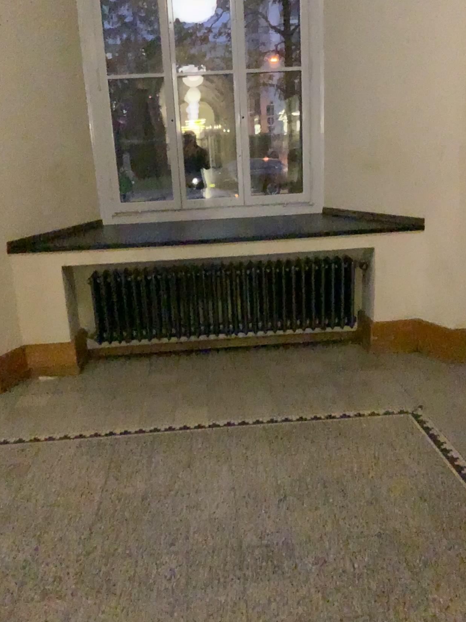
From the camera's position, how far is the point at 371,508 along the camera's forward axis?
2.54 meters

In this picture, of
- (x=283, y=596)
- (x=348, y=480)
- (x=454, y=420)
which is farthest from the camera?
(x=454, y=420)

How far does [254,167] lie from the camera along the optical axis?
496 centimetres

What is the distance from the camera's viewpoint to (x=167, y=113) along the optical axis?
15.7 ft

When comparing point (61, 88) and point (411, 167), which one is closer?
point (411, 167)

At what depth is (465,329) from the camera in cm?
402

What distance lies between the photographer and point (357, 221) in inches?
167

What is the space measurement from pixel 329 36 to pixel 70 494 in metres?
3.79

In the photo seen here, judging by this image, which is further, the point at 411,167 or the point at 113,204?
the point at 113,204

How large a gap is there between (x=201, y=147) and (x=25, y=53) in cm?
148

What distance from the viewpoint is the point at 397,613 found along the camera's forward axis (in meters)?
1.96

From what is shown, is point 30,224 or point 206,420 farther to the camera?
point 30,224

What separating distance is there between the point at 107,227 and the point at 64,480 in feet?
8.32

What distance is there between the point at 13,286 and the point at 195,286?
4.02 feet

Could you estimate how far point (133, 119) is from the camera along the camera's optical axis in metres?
4.81

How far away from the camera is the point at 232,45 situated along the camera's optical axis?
4.71 metres

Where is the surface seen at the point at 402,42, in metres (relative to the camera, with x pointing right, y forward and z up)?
(1.13, 4.02, 1.78)

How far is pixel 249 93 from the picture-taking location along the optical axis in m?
4.80

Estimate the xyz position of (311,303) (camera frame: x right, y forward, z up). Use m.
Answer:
(0.57, 4.36, 0.05)

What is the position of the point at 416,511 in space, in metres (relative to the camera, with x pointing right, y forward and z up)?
(0.76, 2.51, -0.83)

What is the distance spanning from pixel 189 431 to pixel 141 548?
3.28 feet

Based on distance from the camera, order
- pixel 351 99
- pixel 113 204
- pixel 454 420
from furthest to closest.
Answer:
pixel 113 204, pixel 351 99, pixel 454 420

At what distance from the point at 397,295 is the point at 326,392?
1.05 meters
